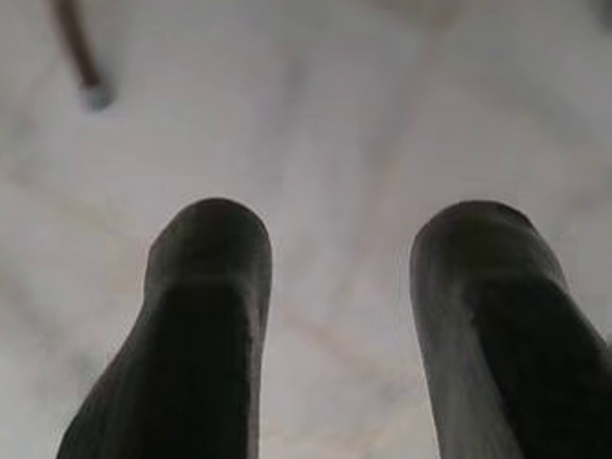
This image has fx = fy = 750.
depth reading for the point at column 127, row 197: 0.692 m
camera depth of the point at column 249, row 120: 0.671 m
camera range to the point at column 43, row 390: 0.717 m
sensor-to-point at column 265, row 107 distance: 0.668 m
